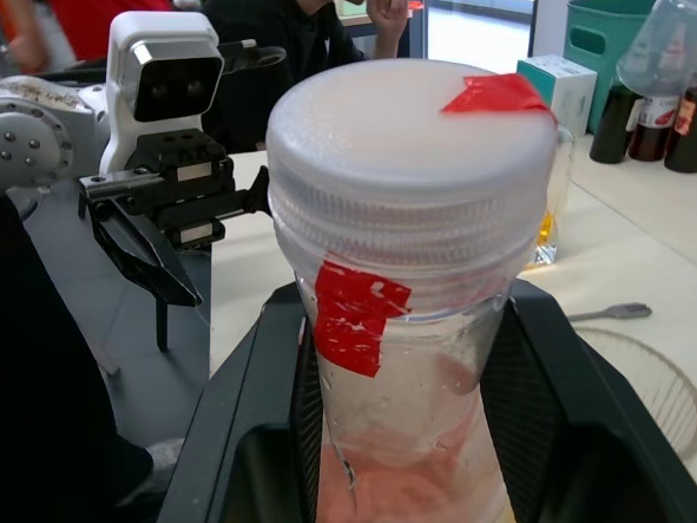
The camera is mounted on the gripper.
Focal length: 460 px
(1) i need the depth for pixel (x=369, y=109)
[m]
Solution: About 0.065 metres.
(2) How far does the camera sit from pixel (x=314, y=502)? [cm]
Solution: About 7.0 centimetres.
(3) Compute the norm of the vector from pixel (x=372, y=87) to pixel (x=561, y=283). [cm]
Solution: About 34.9 centimetres.
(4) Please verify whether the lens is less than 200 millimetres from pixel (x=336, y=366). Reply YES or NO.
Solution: YES.
